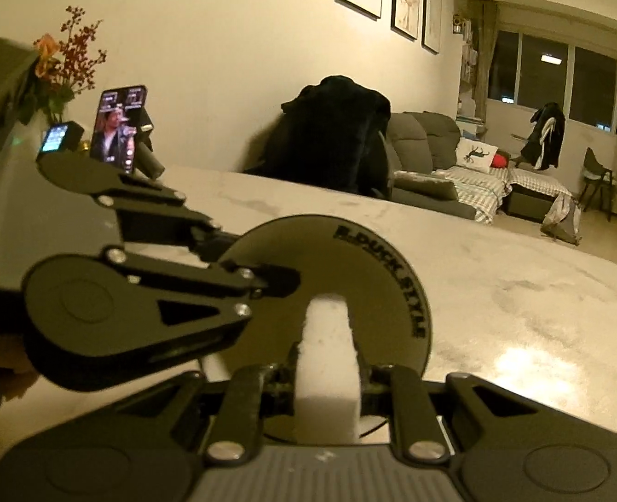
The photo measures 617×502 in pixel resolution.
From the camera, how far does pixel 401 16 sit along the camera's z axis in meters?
2.099

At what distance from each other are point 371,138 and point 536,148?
11.148 ft

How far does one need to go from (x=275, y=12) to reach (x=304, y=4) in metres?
0.225

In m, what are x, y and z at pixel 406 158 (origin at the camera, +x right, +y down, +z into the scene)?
(0.657, -0.638, 2.226)

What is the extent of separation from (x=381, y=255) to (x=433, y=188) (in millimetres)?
1281

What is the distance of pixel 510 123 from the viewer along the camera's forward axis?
424.8 centimetres

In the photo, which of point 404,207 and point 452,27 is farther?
point 452,27

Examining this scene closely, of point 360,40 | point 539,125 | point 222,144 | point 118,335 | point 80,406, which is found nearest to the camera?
point 118,335

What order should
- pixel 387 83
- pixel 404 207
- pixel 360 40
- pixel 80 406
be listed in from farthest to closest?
pixel 387 83
pixel 360 40
pixel 404 207
pixel 80 406

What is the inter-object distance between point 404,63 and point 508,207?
175.3cm

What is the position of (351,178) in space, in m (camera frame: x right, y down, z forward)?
(0.149, -0.256, 1.191)

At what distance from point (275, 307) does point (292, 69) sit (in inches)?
59.14

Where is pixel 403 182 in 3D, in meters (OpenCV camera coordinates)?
(0.390, -0.287, 1.367)

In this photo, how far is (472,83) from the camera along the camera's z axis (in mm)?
4250

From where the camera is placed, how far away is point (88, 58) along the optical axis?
62.9 cm

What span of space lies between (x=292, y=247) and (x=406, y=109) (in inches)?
113.95

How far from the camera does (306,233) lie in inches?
6.48

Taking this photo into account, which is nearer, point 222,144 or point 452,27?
point 222,144

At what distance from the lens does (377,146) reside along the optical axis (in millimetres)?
1216

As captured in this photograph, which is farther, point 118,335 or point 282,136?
point 282,136

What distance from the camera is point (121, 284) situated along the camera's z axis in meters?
0.106

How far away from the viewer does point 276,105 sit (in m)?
1.403

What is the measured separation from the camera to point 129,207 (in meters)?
0.152
